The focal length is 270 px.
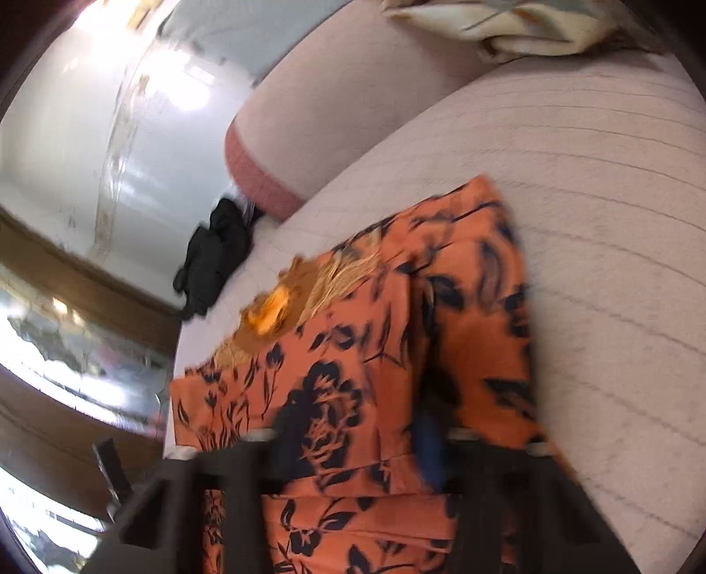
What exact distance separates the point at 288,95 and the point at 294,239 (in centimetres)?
22.3

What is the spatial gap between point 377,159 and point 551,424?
13.13 inches

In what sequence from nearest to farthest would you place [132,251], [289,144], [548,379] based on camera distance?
[548,379] → [289,144] → [132,251]

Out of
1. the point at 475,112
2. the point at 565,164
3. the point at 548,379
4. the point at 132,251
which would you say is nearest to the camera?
the point at 548,379

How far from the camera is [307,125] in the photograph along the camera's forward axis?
314 mm

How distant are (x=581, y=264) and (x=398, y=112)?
0.301 meters

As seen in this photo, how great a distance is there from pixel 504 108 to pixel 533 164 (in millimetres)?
108

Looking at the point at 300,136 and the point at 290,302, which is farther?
the point at 300,136

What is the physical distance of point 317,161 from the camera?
0.355 meters

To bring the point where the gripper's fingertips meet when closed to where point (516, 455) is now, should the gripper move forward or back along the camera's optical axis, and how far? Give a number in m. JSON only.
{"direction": "back", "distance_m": 0.067}

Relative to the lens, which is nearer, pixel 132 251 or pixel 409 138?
pixel 409 138

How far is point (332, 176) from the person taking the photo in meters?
0.372

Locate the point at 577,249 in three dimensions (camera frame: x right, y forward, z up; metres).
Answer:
(0.132, 0.121, 0.036)

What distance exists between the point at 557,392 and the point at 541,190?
0.139 m

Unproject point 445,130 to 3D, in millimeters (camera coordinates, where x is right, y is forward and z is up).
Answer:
(97, 242, 199)

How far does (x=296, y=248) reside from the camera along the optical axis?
35.3 cm

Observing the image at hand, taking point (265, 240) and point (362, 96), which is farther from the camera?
point (265, 240)

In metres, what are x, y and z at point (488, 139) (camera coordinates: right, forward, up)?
(0.124, 0.198, 0.161)

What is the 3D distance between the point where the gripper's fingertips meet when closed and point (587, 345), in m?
0.121

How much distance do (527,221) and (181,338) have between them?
852mm

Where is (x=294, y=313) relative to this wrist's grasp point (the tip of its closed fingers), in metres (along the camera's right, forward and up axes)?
(-0.063, 0.127, 0.033)

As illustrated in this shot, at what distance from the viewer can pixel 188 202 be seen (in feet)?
2.257

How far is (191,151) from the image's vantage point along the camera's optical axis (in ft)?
1.784

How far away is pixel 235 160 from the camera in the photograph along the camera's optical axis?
0.369 m

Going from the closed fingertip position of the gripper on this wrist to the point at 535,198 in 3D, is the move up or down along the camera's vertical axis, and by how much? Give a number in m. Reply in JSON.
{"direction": "up", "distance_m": 0.115}

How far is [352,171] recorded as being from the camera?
1.122 ft

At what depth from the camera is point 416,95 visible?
264 mm
